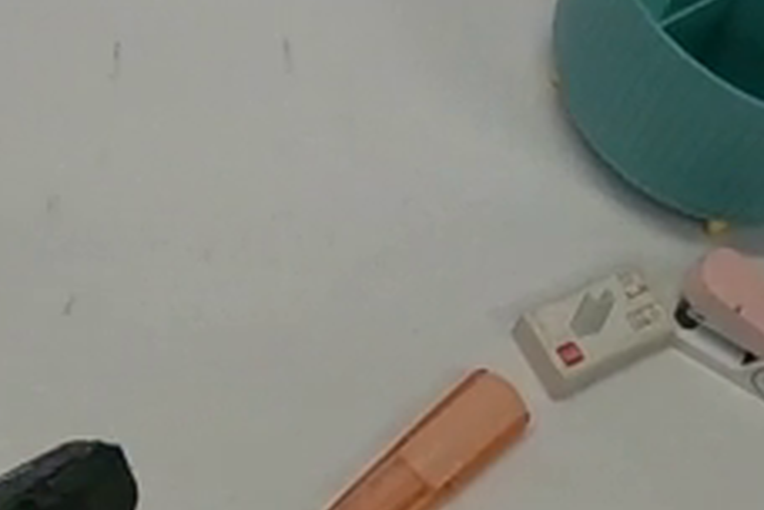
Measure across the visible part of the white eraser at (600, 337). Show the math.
Physical size ≈ 3.3 cm
Edges: (577, 290), (617, 371)
Apparent size = √((617 − 577)² + (371 − 290)²) = 90 px
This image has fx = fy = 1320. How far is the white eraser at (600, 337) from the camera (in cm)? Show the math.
Distance = focal length × physical size / apparent size = 1320 × 3.3 / 90 = 48.4 cm
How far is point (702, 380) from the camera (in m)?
0.50
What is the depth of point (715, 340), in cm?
49.5
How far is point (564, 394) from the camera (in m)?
0.48
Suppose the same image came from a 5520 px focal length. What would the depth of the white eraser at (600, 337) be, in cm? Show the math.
Distance = focal length × physical size / apparent size = 5520 × 3.3 / 90 = 202.4 cm
